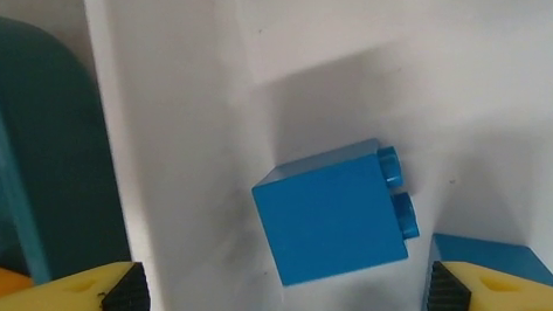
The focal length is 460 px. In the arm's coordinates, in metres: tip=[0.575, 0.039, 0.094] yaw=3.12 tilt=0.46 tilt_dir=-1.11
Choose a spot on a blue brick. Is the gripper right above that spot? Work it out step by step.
Blue brick: pixel (334, 220)
Going straight down, the gripper lands at: (320, 227)
Offset right in the image ~ 0.005 m
Offset up in the image ~ 0.002 m
Image right, in the arm's axes = (cos(yaw), sin(yaw)) = (cos(3.12), sin(3.12)) = (-1.000, 0.022)
Image up, in the arm's axes = (-sin(yaw), cos(yaw)) = (-0.022, -1.000)
Move = offset right * image right + offset up * image up = 0.005 * (-1.000, 0.022) + 0.002 * (-0.022, -1.000) = (-0.005, -0.002) m
Target = tip + move = (0.575, 0.039) + (-0.005, -0.002) = (0.570, 0.037) m
Length of the move = sqrt((-0.005)**2 + (-0.002)**2) = 0.005 m
Lined up (within 0.02 m)? 0.005 < 0.02, so yes
